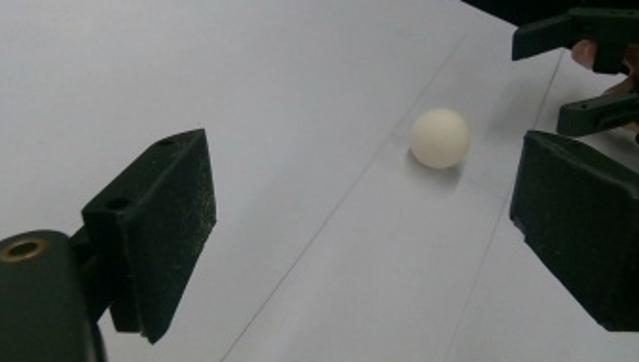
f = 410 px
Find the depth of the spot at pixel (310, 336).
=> It's 19.8 centimeters away.
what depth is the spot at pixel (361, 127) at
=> The depth is 29.9 centimeters.
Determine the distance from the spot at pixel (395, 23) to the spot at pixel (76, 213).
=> About 32.1 centimeters, straight-line.
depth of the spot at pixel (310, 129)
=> Looks like 28.8 centimeters.
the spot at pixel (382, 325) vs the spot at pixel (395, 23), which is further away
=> The spot at pixel (395, 23).
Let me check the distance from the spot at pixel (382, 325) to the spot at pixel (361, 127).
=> Around 14.5 centimeters.
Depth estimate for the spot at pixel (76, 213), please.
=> Estimated at 21.9 centimeters.
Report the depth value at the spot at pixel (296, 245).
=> 22.9 centimeters from the camera.
